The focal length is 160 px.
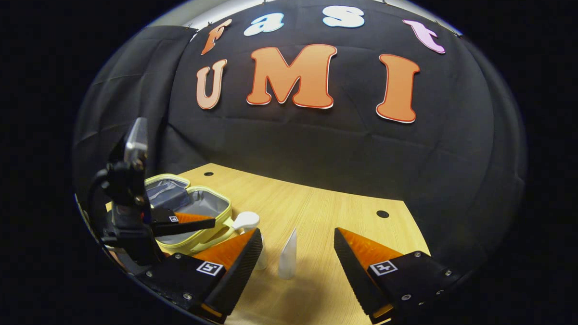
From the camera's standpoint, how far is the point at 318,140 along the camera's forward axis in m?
0.59

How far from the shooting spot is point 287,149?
26.06 inches

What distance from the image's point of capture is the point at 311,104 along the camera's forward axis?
0.54 m

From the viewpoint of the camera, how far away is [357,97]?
18.40 inches

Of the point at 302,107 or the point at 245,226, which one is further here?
the point at 302,107

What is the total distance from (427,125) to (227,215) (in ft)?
2.53

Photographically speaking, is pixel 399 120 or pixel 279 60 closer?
pixel 399 120

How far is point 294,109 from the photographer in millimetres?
571

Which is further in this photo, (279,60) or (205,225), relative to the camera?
(279,60)

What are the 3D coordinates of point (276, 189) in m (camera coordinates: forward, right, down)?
(0.670, -0.054, 0.135)

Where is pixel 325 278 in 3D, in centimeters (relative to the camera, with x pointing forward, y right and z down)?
(25.6, 7.9, 30.8)

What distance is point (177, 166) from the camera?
92.0 cm

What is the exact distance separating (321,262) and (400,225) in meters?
0.35

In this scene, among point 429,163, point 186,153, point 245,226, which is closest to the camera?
point 245,226

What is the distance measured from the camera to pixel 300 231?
1.409 ft

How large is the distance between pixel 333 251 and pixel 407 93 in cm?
64.3

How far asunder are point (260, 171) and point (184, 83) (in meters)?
0.88

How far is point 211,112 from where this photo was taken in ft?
2.39

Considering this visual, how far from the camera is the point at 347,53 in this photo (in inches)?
15.92

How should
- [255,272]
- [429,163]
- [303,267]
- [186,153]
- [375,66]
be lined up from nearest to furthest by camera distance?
[255,272] < [303,267] < [375,66] < [429,163] < [186,153]

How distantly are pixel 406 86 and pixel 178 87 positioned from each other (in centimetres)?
133.6

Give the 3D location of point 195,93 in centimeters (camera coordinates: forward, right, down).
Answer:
(73.1, -58.2, -47.9)

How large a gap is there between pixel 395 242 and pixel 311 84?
688mm
